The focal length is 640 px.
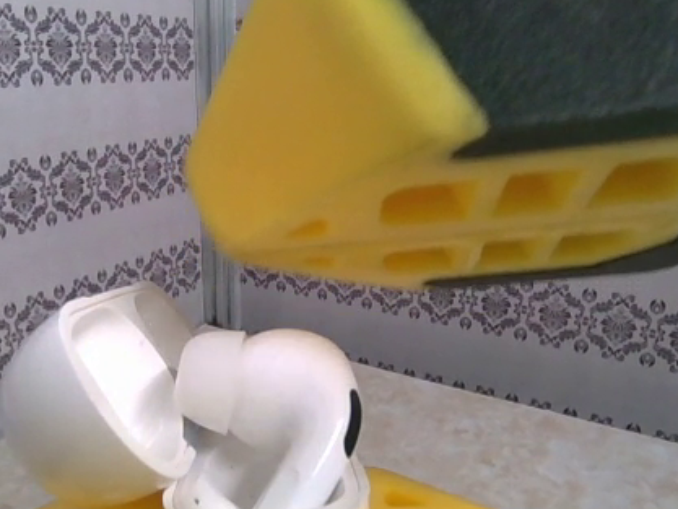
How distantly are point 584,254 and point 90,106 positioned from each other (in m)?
0.623

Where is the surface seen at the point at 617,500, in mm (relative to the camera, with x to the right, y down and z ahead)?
(213, 189, 511)

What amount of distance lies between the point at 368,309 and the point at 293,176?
71.1 centimetres

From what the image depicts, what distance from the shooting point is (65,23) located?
586 mm

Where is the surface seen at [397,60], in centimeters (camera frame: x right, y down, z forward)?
(0.6, -1.9, 6.3)

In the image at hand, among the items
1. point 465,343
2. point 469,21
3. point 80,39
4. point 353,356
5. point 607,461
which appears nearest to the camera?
point 469,21

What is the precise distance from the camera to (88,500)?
0.061 meters

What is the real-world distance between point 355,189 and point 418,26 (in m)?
0.017

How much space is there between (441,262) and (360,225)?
0.021 meters

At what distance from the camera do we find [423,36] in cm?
6.3

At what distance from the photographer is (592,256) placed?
9.7 cm

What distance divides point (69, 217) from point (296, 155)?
61.4 cm

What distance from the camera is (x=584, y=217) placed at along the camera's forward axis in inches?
3.17

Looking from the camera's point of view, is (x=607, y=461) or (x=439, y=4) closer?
(x=439, y=4)

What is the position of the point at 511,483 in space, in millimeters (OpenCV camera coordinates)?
(137, 183, 523)

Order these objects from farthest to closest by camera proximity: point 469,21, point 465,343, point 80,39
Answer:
point 465,343
point 80,39
point 469,21

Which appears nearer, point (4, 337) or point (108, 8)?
point (4, 337)

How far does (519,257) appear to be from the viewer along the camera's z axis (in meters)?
0.095

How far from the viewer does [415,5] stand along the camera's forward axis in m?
0.064

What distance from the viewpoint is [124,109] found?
2.201 ft

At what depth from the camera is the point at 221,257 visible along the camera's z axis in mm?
832

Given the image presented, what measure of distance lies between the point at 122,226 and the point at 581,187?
26.62 inches

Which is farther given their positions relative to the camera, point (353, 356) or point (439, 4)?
point (353, 356)
